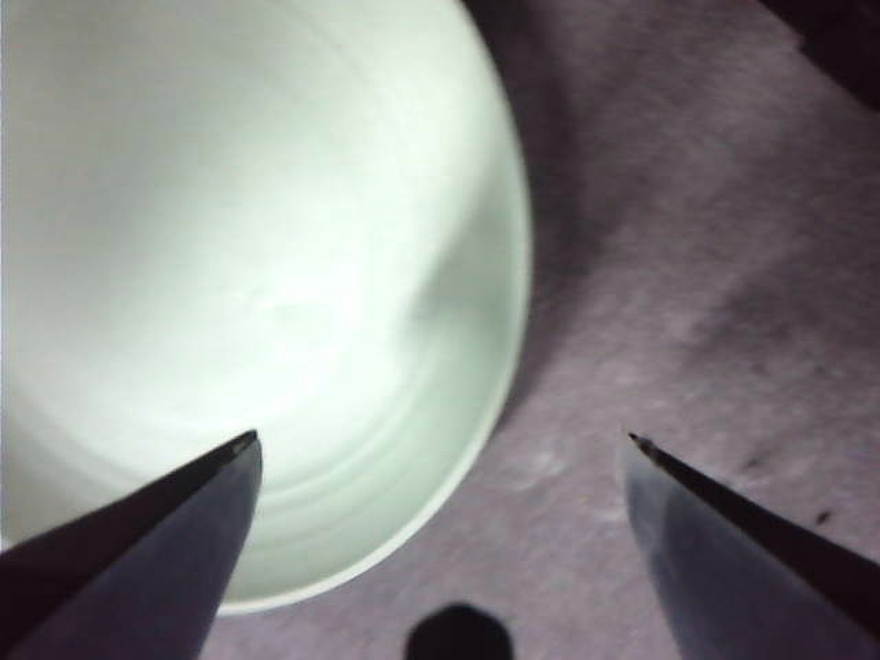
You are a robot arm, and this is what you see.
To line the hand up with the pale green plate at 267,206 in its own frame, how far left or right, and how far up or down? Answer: You'd move 4.9 centimeters to the left and 4.3 centimeters up.
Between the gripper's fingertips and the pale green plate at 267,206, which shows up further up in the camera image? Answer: In the camera image, the pale green plate at 267,206 appears further up.
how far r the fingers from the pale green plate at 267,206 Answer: 8.3 centimeters, roughly.
